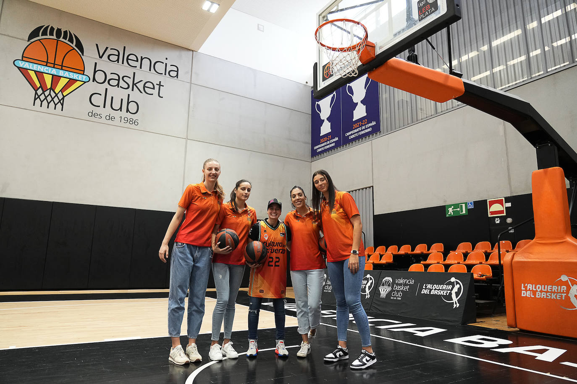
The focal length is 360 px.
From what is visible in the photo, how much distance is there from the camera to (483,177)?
331 inches

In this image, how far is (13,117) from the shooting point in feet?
30.2

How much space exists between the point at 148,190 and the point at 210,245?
27.2 feet

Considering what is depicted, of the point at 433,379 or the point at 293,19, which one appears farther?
the point at 293,19

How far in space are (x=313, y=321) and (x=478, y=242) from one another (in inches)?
258

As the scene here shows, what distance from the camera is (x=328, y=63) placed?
4.53 m

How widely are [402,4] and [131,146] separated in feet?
29.2

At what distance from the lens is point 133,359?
9.96ft

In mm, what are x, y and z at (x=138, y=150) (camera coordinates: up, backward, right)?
(1221, -10641, -4386)

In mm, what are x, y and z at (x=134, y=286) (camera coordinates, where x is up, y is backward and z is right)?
(-2609, -10078, -4259)

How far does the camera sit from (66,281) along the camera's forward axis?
367 inches

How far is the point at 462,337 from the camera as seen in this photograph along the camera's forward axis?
4148 mm

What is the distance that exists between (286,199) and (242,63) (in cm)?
505

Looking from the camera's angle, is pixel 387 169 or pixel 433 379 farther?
pixel 387 169

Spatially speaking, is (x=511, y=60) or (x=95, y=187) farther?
(x=95, y=187)

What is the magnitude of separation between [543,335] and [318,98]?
4012 millimetres

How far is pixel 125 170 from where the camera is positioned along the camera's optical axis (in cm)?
1042

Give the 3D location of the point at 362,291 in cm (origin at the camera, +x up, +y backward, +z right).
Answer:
(-184, -671, 137)

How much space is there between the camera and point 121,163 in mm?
10367

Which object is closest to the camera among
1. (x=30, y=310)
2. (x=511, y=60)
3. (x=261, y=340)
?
(x=261, y=340)

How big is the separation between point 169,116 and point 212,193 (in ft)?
29.1

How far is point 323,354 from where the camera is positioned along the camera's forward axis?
3334mm

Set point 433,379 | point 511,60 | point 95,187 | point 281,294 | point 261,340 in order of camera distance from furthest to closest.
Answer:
1. point 95,187
2. point 511,60
3. point 261,340
4. point 281,294
5. point 433,379
